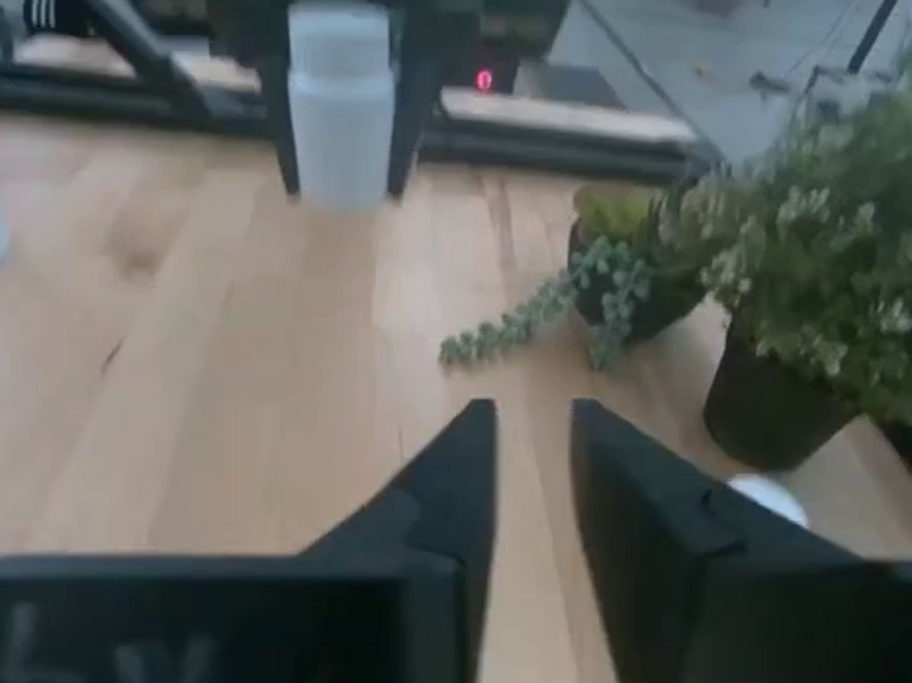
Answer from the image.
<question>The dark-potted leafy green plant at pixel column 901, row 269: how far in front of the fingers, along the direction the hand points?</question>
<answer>14 cm.</answer>
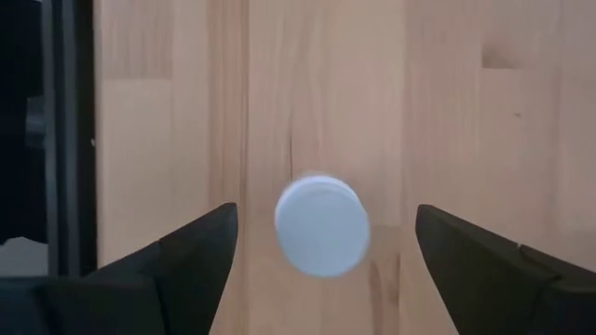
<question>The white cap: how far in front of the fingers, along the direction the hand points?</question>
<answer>1 cm.</answer>
